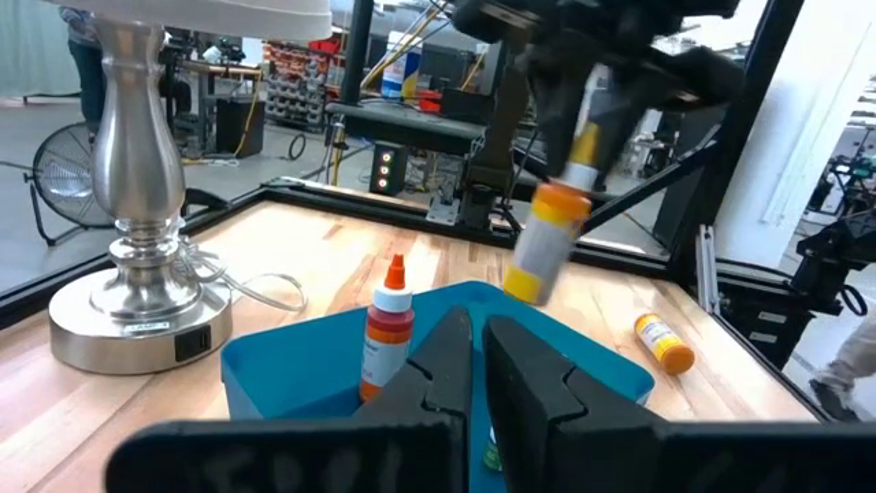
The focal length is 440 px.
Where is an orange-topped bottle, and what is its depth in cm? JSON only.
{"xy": [390, 314], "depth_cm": 32.4}
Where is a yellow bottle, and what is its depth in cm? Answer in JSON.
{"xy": [674, 355], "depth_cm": 52.3}
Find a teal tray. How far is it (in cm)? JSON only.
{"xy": [290, 364], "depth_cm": 32.8}
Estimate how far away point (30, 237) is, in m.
2.14
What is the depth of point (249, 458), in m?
0.04
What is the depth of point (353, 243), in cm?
76.5
